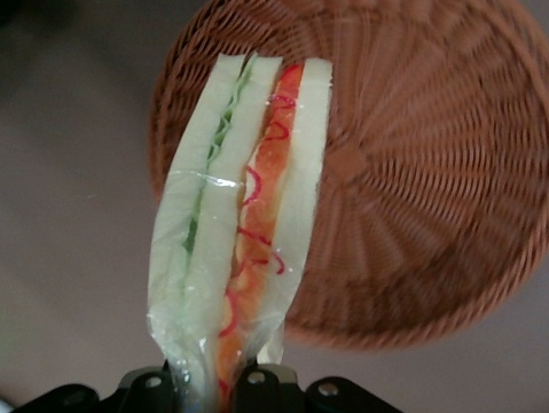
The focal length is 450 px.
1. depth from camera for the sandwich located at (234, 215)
15.1 cm
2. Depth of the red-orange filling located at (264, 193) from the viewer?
15.6 cm
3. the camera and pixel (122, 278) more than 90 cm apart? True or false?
false
